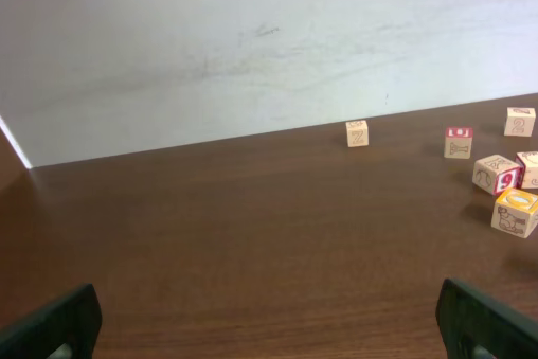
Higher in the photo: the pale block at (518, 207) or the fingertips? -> the pale block at (518, 207)
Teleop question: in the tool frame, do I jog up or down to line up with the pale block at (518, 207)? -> down
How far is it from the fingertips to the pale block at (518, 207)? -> about 30.8 centimeters
